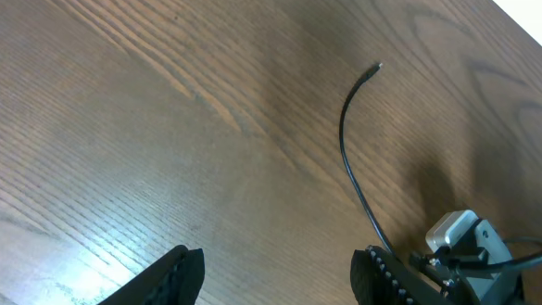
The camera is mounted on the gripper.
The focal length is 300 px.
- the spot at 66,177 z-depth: 291 mm
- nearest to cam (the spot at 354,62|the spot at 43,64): the spot at 43,64
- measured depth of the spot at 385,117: 366 mm
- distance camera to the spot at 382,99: 366 mm
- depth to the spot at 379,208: 357 mm
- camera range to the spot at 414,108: 375 mm
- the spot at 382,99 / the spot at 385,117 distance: 22 mm
